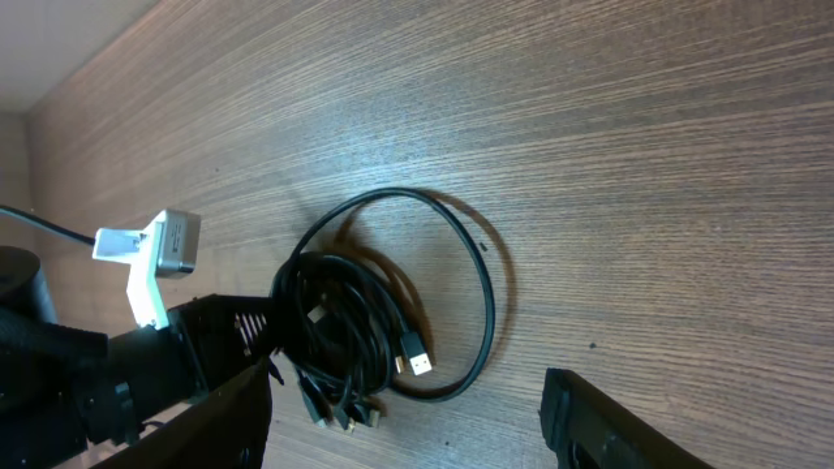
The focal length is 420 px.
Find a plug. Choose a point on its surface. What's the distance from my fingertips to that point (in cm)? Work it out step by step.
Where the fingertips would meet: at (411, 388), depth ≈ 9.5 cm
Plug: at (415, 352), depth ≈ 28.7 cm
Forward = object depth - fingertip depth = 28.7 - 9.5 = 19.2 cm
Right of the fingertips ≈ 0.2 cm
Down from the fingertips ≈ 4.6 cm
Total distance = √(forward² + right² + down²) = √(19.2² + 0.2² + 4.6²) = 19.7 cm
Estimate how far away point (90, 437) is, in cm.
23.0
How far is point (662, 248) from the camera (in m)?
0.205
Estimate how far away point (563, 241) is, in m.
0.233
